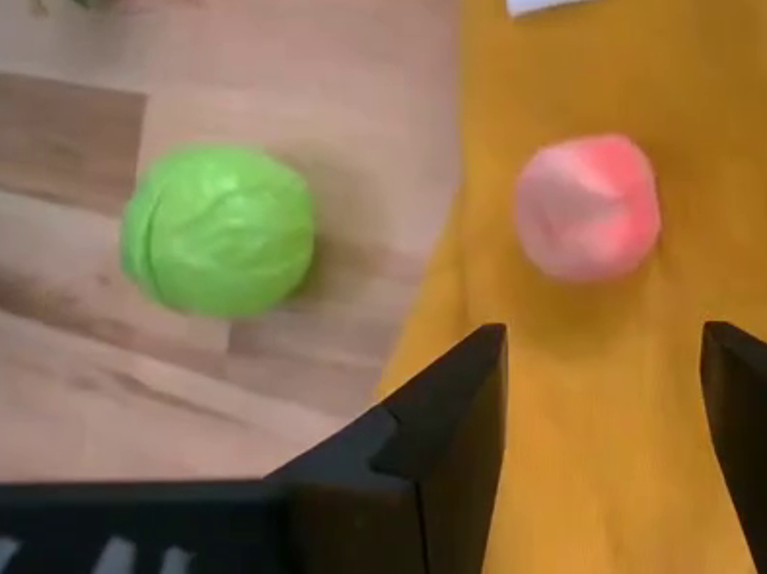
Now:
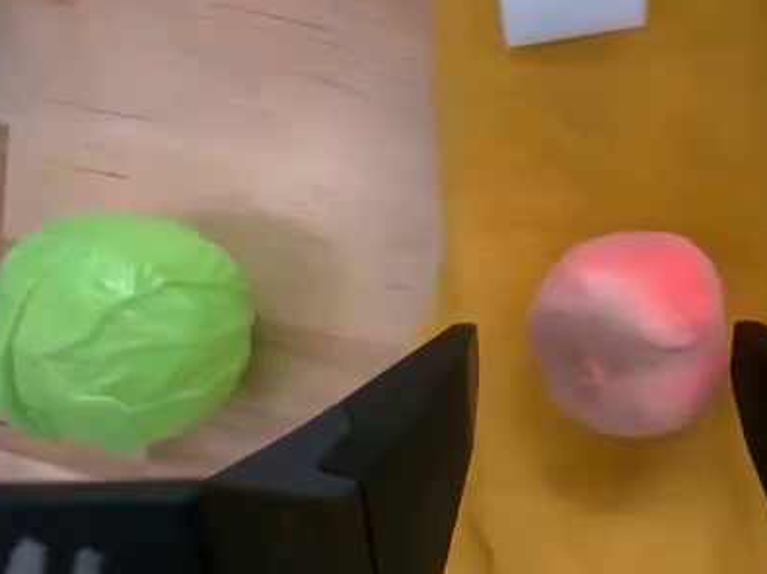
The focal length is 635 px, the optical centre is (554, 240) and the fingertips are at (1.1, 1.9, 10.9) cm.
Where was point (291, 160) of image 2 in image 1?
[350, 114]
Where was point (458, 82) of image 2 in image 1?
[475, 43]
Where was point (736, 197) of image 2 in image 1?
[667, 116]
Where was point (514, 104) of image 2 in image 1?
[515, 56]
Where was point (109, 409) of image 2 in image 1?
[212, 270]
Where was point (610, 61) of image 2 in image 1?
[581, 23]
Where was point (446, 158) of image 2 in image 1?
[463, 98]
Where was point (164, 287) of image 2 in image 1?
[254, 187]
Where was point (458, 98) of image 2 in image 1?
[474, 54]
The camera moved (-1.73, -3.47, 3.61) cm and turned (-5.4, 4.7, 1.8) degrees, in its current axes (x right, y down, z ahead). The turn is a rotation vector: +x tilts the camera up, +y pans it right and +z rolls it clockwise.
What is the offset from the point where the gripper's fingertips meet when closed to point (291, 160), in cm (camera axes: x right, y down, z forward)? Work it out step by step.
Match in image 1: (350, 114)
Lens distortion: small
With the camera's turn undone = (350, 114) rotated by (5.4, -4.7, -1.8) degrees = (280, 53)
Disparity in y = 53 - 160 = -107 px
Pixels from centre = 53 - 240 = -187 px
Depth = (focal length * move down - pixels from centre * move ahead) / disparity = (635 * (-3.47) - (-187) * 3.61) / (-107) = (-2203.45 - (-675.07)) / (-107) = -1528.38 / (-107) = 14.3 cm
Right of the camera = (x - centre x) * depth / focal length = (291 - 554) * 14.3 / 635 = -5.9 cm
Down from the camera = (y - centre y) * depth / focal length = (160 - 240) * 14.3 / 635 = -1.8 cm
Offset = (right, down, depth) - fingertips = (-5.9, -1.8, 14.3) - (1.1, 1.9, 10.9) = (-7.0, -3.7, 3.4) cm
Between the fingers? no
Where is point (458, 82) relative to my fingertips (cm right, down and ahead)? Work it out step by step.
Match in image 1: (475, 43)
Lens distortion: small
With the camera's turn undone = (475, 43) rotated by (5.4, -4.7, -1.8) degrees = (410, -25)
Disparity in y = -25 - 82 = -107 px
Pixels from centre = -25 - 240 = -265 px
Depth = (focal length * move down - pixels from centre * move ahead) / disparity = (635 * (-3.47) - (-265) * 3.61) / (-107) = (-2203.45 - (-956.65)) / (-107) = -1246.8 / (-107) = 11.7 cm
Right of the camera = (x - centre x) * depth / focal length = (458 - 554) * 11.7 / 635 = -1.8 cm
Down from the camera = (y - centre y) * depth / focal length = (82 - 240) * 11.7 / 635 = -2.9 cm
Offset = (right, down, depth) - fingertips = (-1.8, -2.9, 11.7) - (1.1, 1.9, 10.9) = (-2.9, -4.8, 0.8) cm
Between the fingers? no
